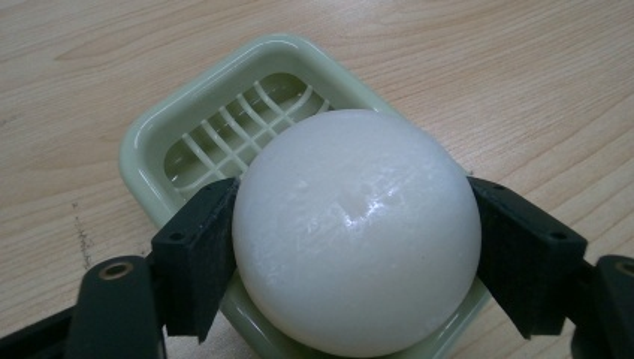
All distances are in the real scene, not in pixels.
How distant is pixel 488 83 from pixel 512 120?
0.074 feet

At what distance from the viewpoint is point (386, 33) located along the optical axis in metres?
0.171

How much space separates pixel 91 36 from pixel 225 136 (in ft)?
0.343

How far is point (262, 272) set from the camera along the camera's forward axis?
71 millimetres

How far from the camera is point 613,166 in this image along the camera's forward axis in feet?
0.474

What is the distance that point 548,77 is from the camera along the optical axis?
0.533 ft

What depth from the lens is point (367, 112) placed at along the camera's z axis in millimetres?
86

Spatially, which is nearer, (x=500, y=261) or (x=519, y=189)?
(x=500, y=261)

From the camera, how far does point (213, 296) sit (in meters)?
0.075

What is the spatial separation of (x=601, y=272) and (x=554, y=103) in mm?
126

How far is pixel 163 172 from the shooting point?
0.119m

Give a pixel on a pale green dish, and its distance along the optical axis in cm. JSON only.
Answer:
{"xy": [186, 126], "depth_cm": 12.1}

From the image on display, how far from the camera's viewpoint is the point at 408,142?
0.259 ft

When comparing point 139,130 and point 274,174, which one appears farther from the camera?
point 139,130

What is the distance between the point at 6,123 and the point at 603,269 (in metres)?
0.219

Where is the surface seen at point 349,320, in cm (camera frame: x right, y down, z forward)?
(0.7, 2.9, 6.6)

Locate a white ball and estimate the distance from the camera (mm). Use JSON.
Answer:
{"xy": [356, 231], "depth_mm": 68}

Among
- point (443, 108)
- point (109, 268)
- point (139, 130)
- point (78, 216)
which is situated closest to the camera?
point (109, 268)

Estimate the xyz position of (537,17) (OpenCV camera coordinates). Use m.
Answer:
(0.121, -0.090, 0.177)
